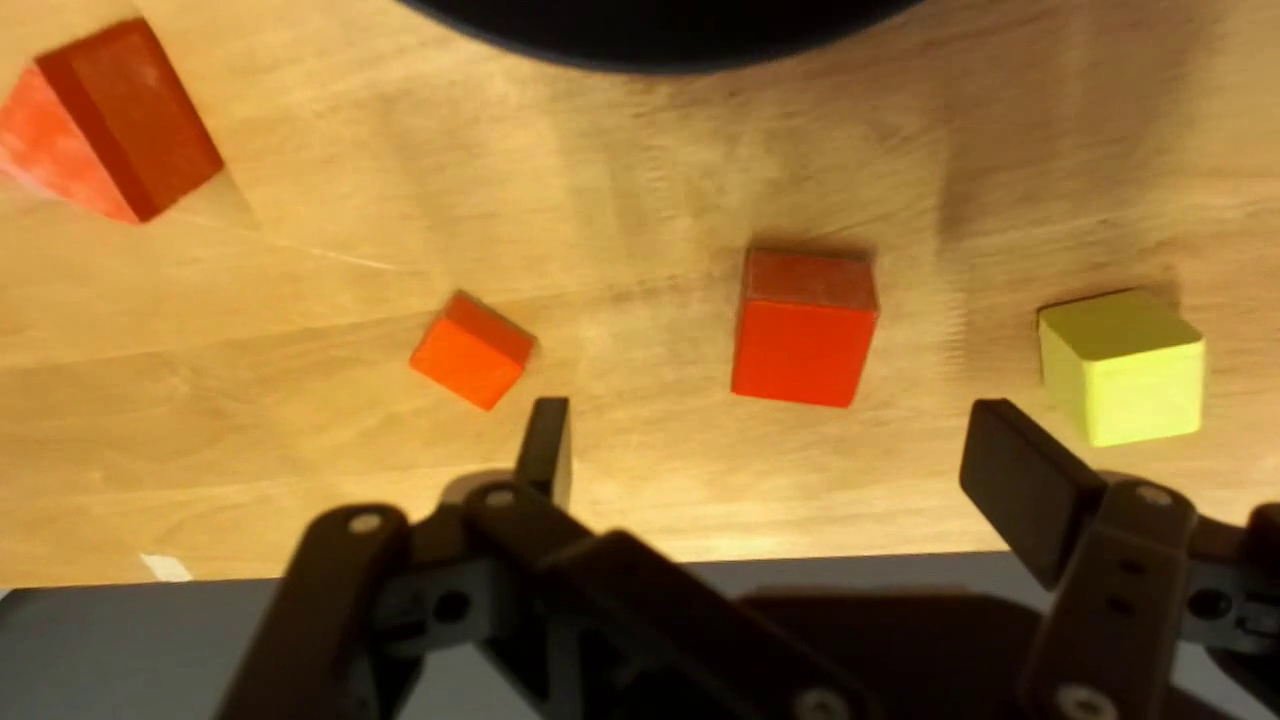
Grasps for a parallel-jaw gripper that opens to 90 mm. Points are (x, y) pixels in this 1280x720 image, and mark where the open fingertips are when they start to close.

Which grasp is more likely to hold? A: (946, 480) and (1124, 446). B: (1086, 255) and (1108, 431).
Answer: B

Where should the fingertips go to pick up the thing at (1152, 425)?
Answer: [[1004, 367], [1217, 328]]

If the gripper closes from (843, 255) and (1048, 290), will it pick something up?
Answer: No

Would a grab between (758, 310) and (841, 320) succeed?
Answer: No

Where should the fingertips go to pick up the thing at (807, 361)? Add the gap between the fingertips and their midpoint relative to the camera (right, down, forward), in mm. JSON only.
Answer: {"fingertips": [[705, 305], [897, 326]], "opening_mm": 59, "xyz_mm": [49, -15, 229]}

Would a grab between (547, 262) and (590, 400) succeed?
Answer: No

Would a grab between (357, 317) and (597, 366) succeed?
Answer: Yes

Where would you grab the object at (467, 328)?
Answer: [[407, 300], [544, 383]]

